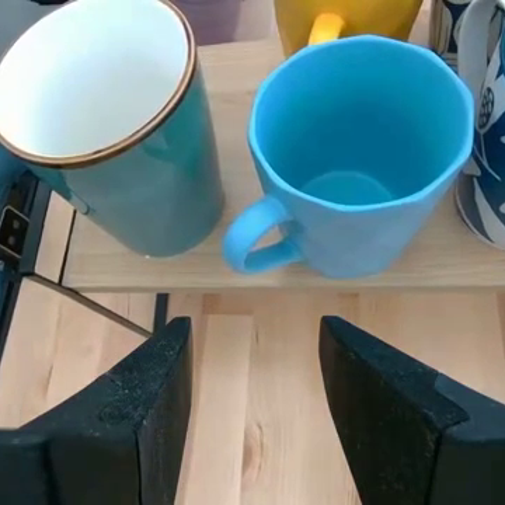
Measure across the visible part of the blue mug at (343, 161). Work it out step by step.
Real span: about 8.3 cm
Opposite edges: (247, 141), (452, 184)
Apparent span = sqrt((452 - 247)^2 + (184 - 141)^2) = 209 px
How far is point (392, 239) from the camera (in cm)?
21.1
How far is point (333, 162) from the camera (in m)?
0.280
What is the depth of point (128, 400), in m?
0.066
